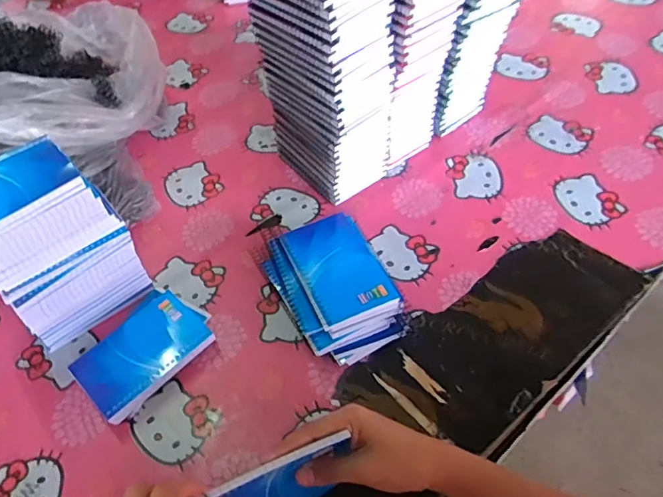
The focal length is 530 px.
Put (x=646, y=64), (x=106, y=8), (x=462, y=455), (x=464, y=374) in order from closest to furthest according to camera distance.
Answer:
1. (x=462, y=455)
2. (x=464, y=374)
3. (x=106, y=8)
4. (x=646, y=64)

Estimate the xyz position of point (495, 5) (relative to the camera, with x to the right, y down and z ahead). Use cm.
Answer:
(20.5, -30.5, 68.0)

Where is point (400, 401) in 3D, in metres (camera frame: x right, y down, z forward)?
(0.070, 0.157, 0.546)

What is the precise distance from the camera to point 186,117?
831mm

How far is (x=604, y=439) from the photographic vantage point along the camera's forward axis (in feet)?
4.881

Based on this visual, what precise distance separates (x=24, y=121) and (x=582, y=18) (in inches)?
37.68

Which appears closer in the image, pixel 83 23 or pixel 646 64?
pixel 83 23

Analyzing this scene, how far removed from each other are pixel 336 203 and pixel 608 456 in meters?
1.209

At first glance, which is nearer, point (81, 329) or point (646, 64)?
point (81, 329)

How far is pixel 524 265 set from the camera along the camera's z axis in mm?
649

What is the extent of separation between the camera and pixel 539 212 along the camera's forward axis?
2.307 feet

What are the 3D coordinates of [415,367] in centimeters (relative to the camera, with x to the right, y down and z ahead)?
(8.9, 12.6, 56.7)

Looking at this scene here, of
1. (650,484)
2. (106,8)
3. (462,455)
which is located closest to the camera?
(462,455)

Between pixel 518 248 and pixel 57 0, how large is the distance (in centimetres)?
105.2

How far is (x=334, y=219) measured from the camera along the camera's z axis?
62.0cm

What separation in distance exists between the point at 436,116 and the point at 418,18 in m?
0.198

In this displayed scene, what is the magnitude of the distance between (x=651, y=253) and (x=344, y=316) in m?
0.407

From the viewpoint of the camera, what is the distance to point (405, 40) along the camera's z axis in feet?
1.929

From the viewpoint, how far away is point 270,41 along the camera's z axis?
1.935ft

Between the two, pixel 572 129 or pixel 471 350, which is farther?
pixel 572 129

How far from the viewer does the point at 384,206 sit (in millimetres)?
712

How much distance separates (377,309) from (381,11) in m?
0.308

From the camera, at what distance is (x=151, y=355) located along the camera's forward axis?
542 mm
